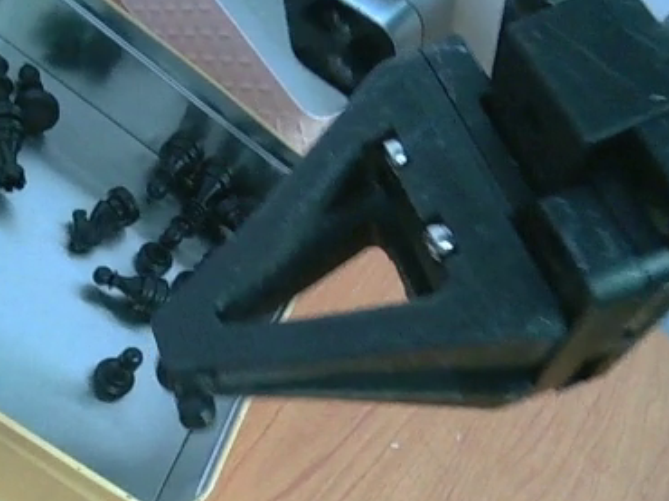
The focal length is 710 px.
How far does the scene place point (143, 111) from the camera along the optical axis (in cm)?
32.6

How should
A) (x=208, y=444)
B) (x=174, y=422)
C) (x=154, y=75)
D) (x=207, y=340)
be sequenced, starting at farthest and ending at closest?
(x=154, y=75) > (x=174, y=422) > (x=208, y=444) > (x=207, y=340)

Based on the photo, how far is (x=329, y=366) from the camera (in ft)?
0.46

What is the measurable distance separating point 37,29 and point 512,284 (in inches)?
10.42

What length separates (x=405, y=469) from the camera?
33.6 cm

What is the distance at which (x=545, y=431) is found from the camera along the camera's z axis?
0.42m

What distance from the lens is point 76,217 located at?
28.2cm

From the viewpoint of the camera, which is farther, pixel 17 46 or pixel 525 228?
pixel 17 46

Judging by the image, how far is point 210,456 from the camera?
0.22 meters

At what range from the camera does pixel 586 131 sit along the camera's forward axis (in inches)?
4.67

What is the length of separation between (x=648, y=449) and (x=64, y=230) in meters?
0.40

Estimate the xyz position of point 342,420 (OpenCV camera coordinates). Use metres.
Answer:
(0.004, 0.079, 0.328)

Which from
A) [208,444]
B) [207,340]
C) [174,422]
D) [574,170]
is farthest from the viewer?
[174,422]

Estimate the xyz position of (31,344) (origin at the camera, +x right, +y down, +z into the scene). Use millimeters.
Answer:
(-112, 35, 249)

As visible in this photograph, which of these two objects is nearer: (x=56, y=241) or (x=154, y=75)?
(x=56, y=241)

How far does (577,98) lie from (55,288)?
0.697ft

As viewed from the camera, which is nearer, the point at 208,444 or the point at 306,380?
the point at 306,380

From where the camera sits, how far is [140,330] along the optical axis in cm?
28.3

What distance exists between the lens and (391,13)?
0.599ft

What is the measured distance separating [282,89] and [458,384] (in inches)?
8.88

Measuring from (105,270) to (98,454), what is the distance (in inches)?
2.88

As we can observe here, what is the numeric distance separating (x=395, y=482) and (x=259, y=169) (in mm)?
158

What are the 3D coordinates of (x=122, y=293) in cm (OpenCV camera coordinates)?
(-8.9, 1.8, 28.7)
